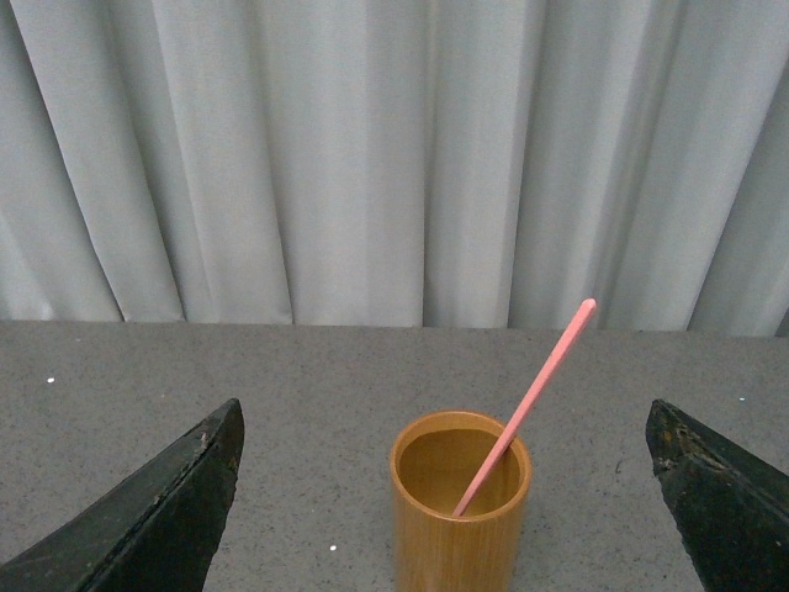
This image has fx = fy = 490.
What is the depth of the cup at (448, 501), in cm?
27.3
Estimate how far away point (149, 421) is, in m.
0.490
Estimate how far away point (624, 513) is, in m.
0.400
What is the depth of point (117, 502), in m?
0.070
